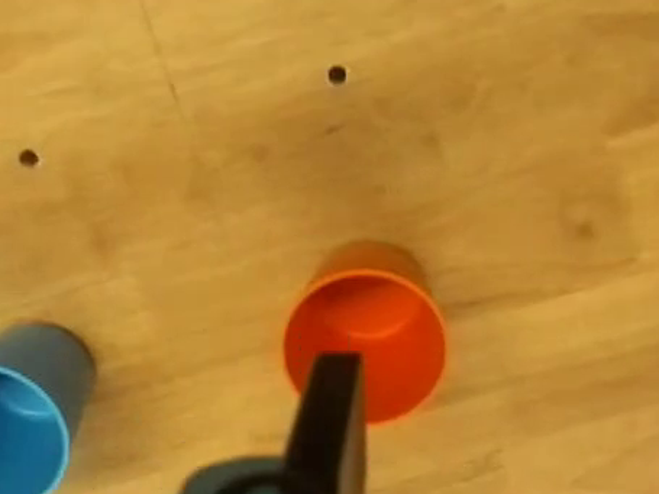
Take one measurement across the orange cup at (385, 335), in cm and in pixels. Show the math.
Actual size ≈ 8.3 cm
Opposite edges: (299, 298), (443, 361)
Size in pixels = √((443 − 299)² + (361 − 298)²) = 157 px
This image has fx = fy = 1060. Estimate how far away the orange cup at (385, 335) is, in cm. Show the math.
Depth = focal length × actual size ÷ size in pixels = 1060 × 8.3 ÷ 157 = 56.0 cm
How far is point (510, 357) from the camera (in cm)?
57.9
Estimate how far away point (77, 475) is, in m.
0.59
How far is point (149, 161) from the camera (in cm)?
53.9
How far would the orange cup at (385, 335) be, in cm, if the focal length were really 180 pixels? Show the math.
Depth = focal length × actual size ÷ size in pixels = 180 × 8.3 ÷ 157 = 9.5 cm
